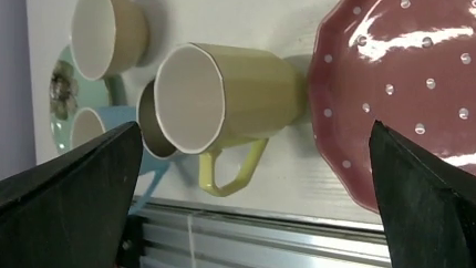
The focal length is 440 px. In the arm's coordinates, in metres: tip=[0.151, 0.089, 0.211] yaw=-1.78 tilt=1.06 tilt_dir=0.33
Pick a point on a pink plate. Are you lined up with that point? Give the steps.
Pink plate: pixel (445, 45)
Where the gripper would land if lowered straight down: (459, 100)
Error right in the image: about -0.010 m
Error up in the image: about 0.038 m
Image right, in the arm's axes = (cos(yaw), sin(yaw)) = (cos(-1.78), sin(-1.78)) = (-0.208, -0.978)
Image up, in the arm's axes = (-sin(yaw), cos(yaw)) = (0.978, -0.208)
Move = error right * image right + error up * image up = -0.010 * (-0.208, -0.978) + 0.038 * (0.978, -0.208) = (0.039, 0.002) m
Target = tip + move = (0.151, 0.089) + (0.039, 0.002) = (0.190, 0.091) m
Length of the move = sqrt(0.039^2 + 0.002^2) = 0.039 m
Lined up (within 0.02 m)? 0.039 >= 0.02, so no
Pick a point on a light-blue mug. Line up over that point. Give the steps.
Light-blue mug: pixel (91, 121)
Where the gripper would land if lowered straight down: (459, 100)
Error right in the image: about -0.348 m
Error up in the image: about -0.035 m
Image right, in the arm's axes = (cos(yaw), sin(yaw)) = (cos(-1.78), sin(-1.78)) = (-0.208, -0.978)
Image up, in the arm's axes = (-sin(yaw), cos(yaw)) = (0.978, -0.208)
Move = error right * image right + error up * image up = -0.348 * (-0.208, -0.978) + (-0.035) * (0.978, -0.208) = (0.038, 0.348) m
Target = tip + move = (0.151, 0.089) + (0.038, 0.348) = (0.189, 0.437) m
Length of the move = sqrt(0.038^2 + 0.348^2) = 0.350 m
Already lined up (within 0.02 m)? 0.350 >= 0.02, so no
